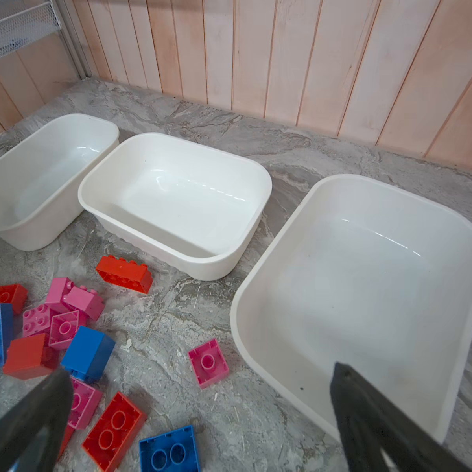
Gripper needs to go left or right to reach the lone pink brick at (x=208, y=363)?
right
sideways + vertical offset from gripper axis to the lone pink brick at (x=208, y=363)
right: 1.4 cm and down: 14.3 cm
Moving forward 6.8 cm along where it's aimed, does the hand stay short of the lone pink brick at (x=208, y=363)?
yes
